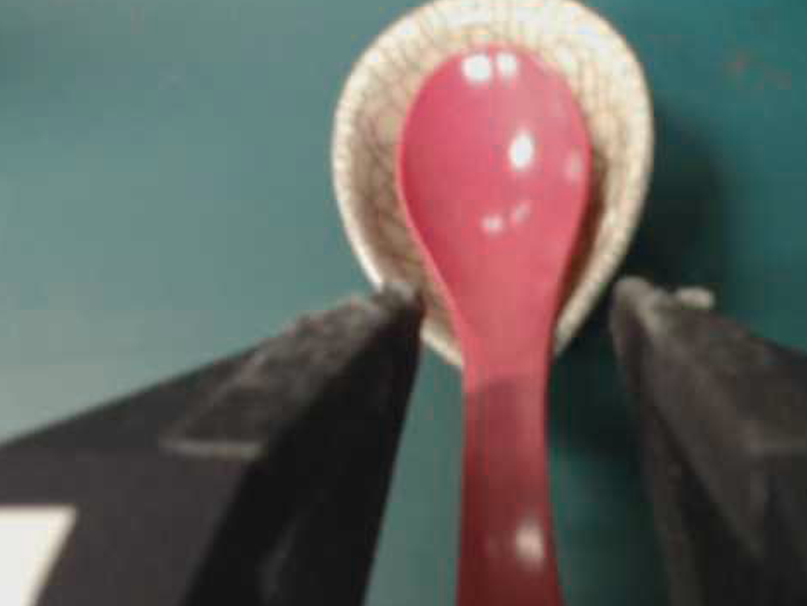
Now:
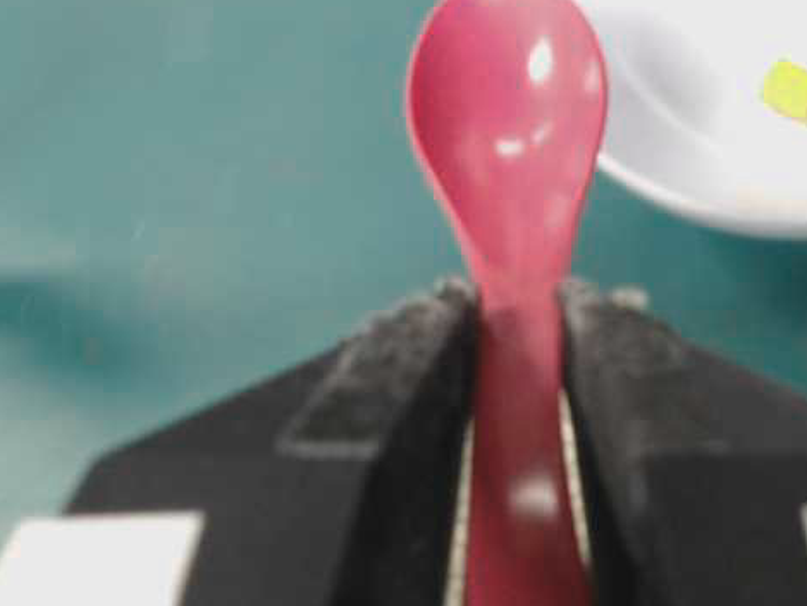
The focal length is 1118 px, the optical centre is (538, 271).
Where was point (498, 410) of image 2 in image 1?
moved
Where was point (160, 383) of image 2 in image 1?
[54, 93]
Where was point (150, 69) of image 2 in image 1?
out of view
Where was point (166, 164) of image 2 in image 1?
out of view
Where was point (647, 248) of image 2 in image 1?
out of view
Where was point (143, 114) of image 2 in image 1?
out of view
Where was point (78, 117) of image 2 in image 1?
out of view
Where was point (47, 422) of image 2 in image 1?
out of view
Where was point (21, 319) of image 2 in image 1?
out of view
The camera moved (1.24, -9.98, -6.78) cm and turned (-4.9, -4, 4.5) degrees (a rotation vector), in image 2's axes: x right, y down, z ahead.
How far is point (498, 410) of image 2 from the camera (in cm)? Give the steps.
Match in image 1: it moved, so can't triangulate
Estimated depth ≈ 15.4 cm
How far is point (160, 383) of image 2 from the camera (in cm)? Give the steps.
Match in image 1: (54, 93)
Lens distortion: small
Without the rotation = (54, 93) rotated by (4.9, 4, -4.5) degrees = (121, 35)
Shift in y = 35 - 383 = -348 px
Pixels from centre = 35 - 271 = -236 px
Depth = (focal length × move down - pixels from centre × move ahead) / shift = (1118 × (-9.98) - (-236) × (-6.78)) / (-348) = (-11157.64 - 1600.08) / (-348) = -12757.72 / (-348) = 36.7 cm
